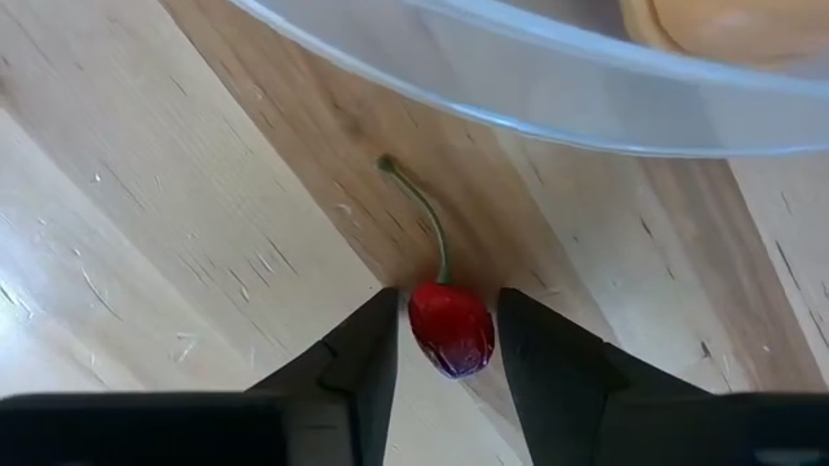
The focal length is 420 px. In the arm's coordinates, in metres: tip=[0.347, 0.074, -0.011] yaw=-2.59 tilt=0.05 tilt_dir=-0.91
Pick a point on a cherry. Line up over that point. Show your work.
Cherry: at (451, 328)
Spot straight below the gripper: (456, 310)
Error right in the image ≈ -0.002 m
Error up in the image ≈ -0.001 m
Image right, in the arm's axes = (cos(yaw), sin(yaw)) = (cos(-2.59), sin(-2.59)) = (-0.852, -0.524)
Image up, in the arm's axes = (-sin(yaw), cos(yaw)) = (0.524, -0.852)
Move = error right × image right + error up × image up = -0.002 × (-0.852, -0.524) + (-0.001) × (0.524, -0.852) = (0.001, 0.002) m
Goal = tip + move = (0.347, 0.074) + (0.001, 0.002) = (0.348, 0.076) m
Distance to move = √(0.001² + 0.002²) = 0.002 m
Lined up to begin with (within 0.02 m)? 0.002 < 0.02, so yes
